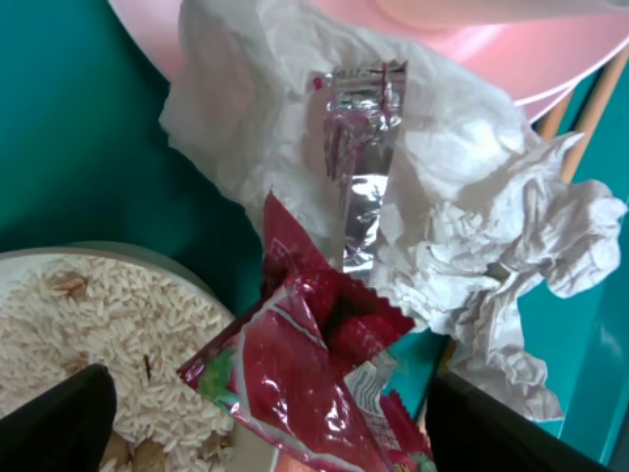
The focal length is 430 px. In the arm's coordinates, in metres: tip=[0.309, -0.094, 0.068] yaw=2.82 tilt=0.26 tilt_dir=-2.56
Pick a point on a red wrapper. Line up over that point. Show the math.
Red wrapper: at (269, 371)
Spot straight below the gripper: (267, 387)
Error right in the picture: about 0.000 m
Error up in the picture: about 0.003 m
Picture right, in the arm's axes = (cos(yaw), sin(yaw)) = (cos(2.82), sin(2.82)) = (-0.949, 0.316)
Picture up, in the arm's axes = (-sin(yaw), cos(yaw)) = (-0.316, -0.949)
Move = error right * picture right + error up * picture up = 0.000 * (-0.949, 0.316) + 0.003 * (-0.316, -0.949) = (-0.001, -0.003) m
Target = tip + move = (0.309, -0.094) + (-0.001, -0.003) = (0.308, -0.097) m
Distance to move = sqrt((-0.001)^2 + (-0.003)^2) = 0.003 m
Lined up already (within 0.02 m)? 0.003 < 0.02, so yes
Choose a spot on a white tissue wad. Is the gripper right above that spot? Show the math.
White tissue wad: at (490, 228)
Spot straight below the gripper: (267, 387)
Error right in the picture: about 0.058 m
Error up in the picture: about 0.032 m
Picture right, in the arm's axes = (cos(yaw), sin(yaw)) = (cos(2.82), sin(2.82)) = (-0.949, 0.316)
Picture up, in the arm's axes = (-sin(yaw), cos(yaw)) = (-0.316, -0.949)
Move = error right * picture right + error up * picture up = 0.058 * (-0.949, 0.316) + 0.032 * (-0.316, -0.949) = (-0.065, -0.012) m
Target = tip + move = (0.309, -0.094) + (-0.065, -0.012) = (0.244, -0.106) m
Distance to move = sqrt((-0.065)^2 + (-0.012)^2) = 0.066 m
Lined up (within 0.02 m)? 0.066 >= 0.02, so no
